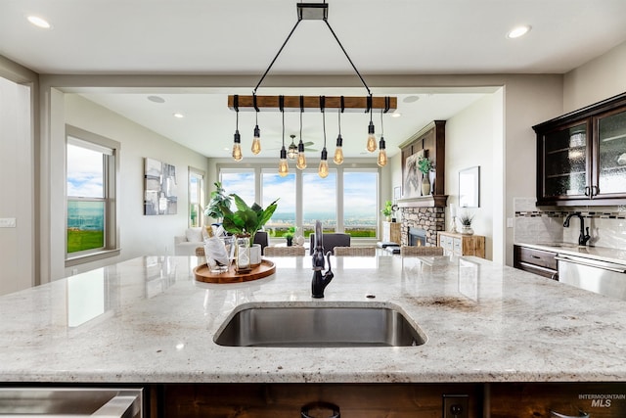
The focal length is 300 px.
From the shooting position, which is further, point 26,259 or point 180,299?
point 26,259

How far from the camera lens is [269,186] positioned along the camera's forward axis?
8.97 meters

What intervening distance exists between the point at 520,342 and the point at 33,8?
11.4 feet

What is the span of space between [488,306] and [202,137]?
6211 millimetres

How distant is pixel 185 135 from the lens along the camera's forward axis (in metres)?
6.13

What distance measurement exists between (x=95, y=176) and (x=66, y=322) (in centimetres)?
437

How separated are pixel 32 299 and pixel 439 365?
1.57 meters

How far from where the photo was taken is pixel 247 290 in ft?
4.58

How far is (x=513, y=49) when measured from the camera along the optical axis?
2.76 metres

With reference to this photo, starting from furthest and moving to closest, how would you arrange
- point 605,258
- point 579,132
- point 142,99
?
point 142,99 > point 579,132 > point 605,258

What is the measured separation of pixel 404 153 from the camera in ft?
22.2

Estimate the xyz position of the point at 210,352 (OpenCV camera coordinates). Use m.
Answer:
(-0.27, 0.38, 0.80)

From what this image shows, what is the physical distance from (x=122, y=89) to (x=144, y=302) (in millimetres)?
3109

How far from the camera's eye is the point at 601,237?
2904mm

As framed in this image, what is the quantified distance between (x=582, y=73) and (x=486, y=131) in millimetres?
1050

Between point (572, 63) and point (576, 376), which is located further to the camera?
point (572, 63)

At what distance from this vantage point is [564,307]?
1132 mm

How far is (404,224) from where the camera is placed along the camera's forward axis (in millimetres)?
7066

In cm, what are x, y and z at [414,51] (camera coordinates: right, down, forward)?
(93, -145, 281)

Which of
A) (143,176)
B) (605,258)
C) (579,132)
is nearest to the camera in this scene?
(605,258)

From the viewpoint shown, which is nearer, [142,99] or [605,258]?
[605,258]

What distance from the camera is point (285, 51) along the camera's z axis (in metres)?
2.82

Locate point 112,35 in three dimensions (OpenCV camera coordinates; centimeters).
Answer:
(-169, -146, 256)
